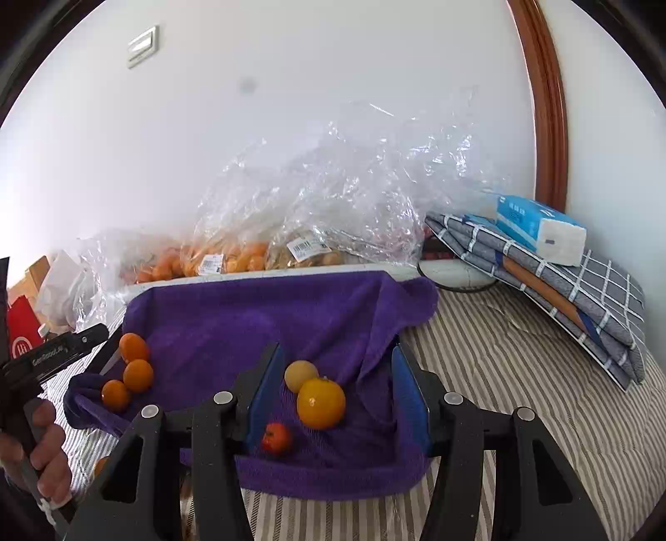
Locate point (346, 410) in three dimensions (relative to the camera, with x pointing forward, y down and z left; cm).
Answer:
(16.3, 8.9, -0.6)

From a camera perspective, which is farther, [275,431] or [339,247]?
[339,247]

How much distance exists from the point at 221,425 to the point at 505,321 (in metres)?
0.271

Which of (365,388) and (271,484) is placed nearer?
(271,484)

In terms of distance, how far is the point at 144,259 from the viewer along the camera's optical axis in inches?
14.34

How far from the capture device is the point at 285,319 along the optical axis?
0.258 meters

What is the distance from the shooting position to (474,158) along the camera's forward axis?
1.239 ft

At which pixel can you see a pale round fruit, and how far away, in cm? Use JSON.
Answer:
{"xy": [301, 375], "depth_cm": 17.6}

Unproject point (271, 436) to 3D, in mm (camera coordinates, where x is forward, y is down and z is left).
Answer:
(138, 97, 42)

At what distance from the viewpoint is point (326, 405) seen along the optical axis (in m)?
0.145

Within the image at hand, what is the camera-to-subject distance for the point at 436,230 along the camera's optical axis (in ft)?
0.986

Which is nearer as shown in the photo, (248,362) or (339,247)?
(248,362)

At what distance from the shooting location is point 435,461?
0.129 m

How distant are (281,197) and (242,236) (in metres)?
0.090

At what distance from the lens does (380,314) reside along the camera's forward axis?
0.221m

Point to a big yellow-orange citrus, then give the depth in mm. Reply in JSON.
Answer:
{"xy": [321, 403], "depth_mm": 145}

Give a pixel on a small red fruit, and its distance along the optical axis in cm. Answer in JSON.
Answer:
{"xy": [276, 438], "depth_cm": 13.7}

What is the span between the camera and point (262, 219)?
39.0 centimetres

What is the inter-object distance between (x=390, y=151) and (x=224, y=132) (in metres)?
0.296

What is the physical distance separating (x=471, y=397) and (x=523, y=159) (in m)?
0.476
